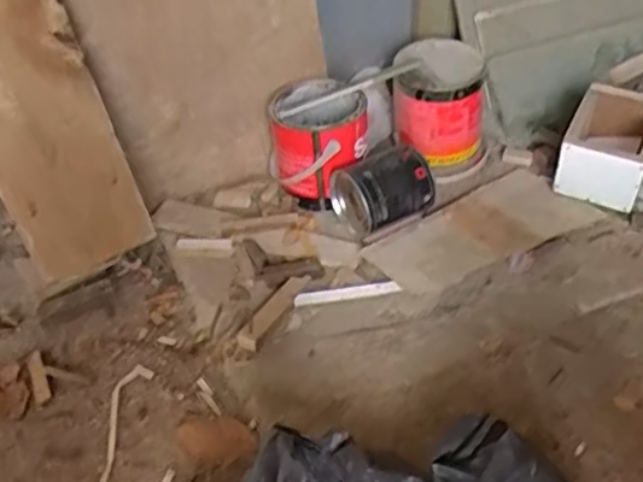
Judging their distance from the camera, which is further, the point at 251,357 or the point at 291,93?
the point at 291,93

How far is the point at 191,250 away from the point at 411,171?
356 mm

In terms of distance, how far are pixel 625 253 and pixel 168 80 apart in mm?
736

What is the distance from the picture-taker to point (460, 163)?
1.249 meters

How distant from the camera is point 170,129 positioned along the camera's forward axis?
1190mm

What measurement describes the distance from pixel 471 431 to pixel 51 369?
1.974ft

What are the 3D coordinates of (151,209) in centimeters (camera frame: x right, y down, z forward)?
(-27.8, -5.2, 121.9)

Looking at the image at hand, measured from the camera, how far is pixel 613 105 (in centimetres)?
114.0

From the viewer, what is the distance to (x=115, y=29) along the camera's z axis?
1.092 m

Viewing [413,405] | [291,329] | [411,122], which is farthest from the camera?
[411,122]

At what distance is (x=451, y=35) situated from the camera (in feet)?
4.401

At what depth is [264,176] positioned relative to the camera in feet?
4.190

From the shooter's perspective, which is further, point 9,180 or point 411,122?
point 411,122

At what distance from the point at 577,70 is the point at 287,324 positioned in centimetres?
70.7

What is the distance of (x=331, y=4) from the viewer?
1201 mm

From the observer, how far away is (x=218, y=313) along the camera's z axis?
3.425 feet

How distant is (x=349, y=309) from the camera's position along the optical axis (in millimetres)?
1015

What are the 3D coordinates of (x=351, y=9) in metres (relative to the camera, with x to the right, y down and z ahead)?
(0.051, -0.390, 1.238)

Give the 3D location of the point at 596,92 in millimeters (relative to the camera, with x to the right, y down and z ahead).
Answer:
(432, -234, 1145)

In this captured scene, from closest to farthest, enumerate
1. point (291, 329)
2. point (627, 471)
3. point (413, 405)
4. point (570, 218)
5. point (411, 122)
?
point (627, 471)
point (413, 405)
point (291, 329)
point (570, 218)
point (411, 122)

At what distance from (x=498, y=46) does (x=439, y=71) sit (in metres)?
0.109

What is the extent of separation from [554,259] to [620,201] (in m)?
0.143
